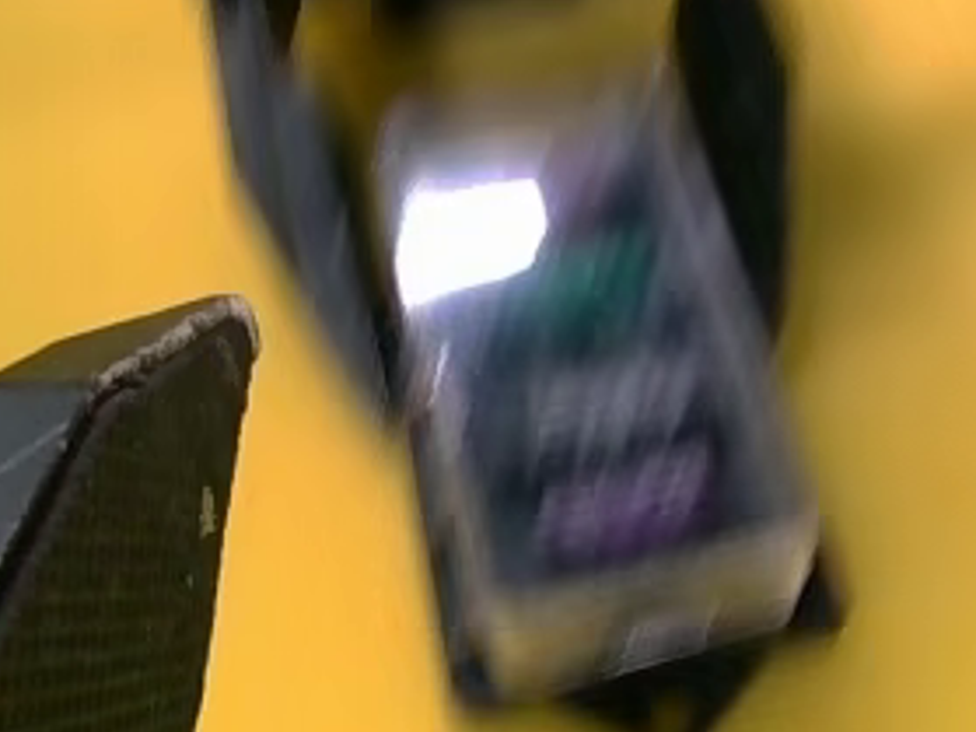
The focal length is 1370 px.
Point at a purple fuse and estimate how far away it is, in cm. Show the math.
Position in the image: (631, 513)
Endpoints: (536, 541), (710, 485)
Span in pixels = sqrt((710 - 536)^2 + (541 - 485)^2) = 183 px
Real span: about 2.0 cm
Depth = focal length * real span / span in pixels = 1370 * 2.0 / 183 = 15.0 cm
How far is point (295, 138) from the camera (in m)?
0.201
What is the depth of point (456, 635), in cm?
16.8
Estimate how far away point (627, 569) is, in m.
0.147
